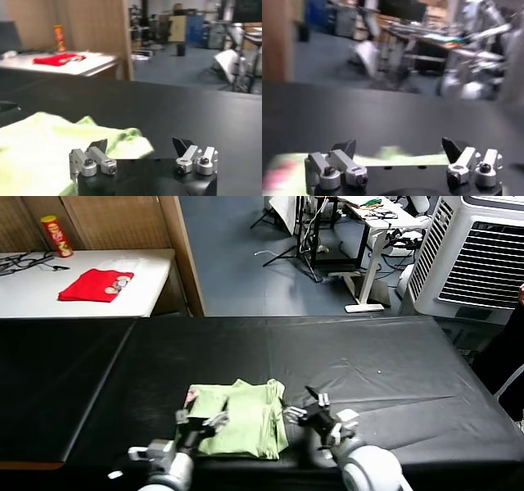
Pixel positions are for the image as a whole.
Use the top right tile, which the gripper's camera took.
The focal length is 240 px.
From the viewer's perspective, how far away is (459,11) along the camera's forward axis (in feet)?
22.27

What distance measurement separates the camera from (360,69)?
3.65m

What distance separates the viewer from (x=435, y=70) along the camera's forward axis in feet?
13.79

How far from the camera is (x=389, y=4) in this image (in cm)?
218.4

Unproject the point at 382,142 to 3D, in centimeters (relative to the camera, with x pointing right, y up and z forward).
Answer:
(-2.0, -7.9, 42.8)

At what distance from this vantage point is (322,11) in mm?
6856

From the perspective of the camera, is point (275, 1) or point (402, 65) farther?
point (402, 65)

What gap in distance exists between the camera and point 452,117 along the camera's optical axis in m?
0.58

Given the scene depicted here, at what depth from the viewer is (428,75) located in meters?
4.06

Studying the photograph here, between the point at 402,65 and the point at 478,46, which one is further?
the point at 478,46

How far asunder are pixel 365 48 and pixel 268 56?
226.7 cm

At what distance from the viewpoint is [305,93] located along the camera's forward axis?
55.3 cm

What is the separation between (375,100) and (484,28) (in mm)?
2621

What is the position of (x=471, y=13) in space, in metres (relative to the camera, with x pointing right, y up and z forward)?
(0.928, 0.996, 2.736)

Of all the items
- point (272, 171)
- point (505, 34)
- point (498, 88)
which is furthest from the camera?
point (498, 88)

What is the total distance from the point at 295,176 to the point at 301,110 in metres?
0.20

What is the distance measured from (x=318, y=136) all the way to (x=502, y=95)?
152.7 cm

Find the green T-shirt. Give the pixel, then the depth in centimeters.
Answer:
(297, 189), 29.0 centimeters
